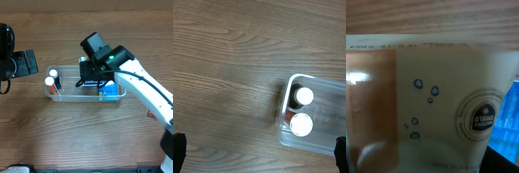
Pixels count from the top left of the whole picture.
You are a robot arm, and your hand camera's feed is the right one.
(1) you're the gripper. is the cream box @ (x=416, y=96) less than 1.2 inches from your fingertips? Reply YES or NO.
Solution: NO
